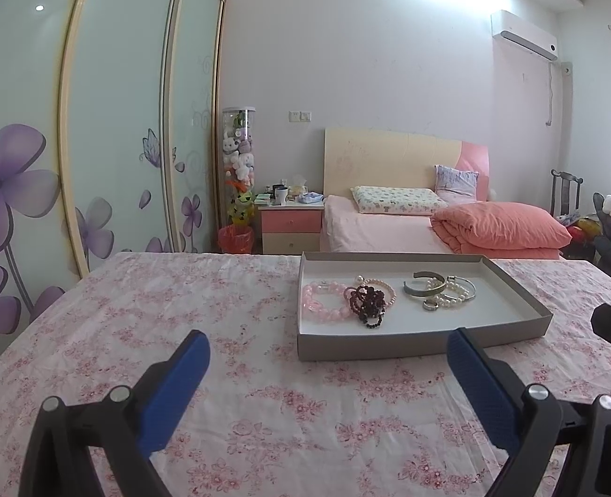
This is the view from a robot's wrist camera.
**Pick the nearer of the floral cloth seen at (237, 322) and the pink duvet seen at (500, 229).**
the floral cloth

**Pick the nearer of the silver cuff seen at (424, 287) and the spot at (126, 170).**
the silver cuff seen at (424, 287)

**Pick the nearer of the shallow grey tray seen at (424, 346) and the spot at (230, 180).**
the shallow grey tray seen at (424, 346)

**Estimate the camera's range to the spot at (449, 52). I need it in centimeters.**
188.5 cm

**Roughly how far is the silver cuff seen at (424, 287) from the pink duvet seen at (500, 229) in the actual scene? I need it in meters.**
1.038 m

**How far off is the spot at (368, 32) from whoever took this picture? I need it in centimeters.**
186.6 cm

